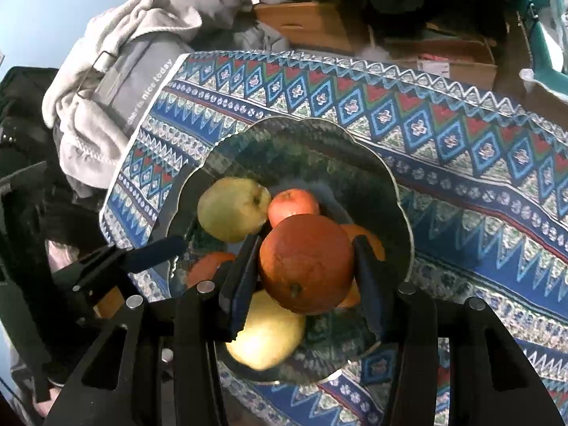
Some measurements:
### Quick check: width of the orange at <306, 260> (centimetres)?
4.0

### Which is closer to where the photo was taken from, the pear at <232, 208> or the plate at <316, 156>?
pear

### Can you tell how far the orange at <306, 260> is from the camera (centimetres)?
9.3

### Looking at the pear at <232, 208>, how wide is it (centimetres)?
6.2

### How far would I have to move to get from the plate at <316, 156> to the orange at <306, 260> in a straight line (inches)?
6.8

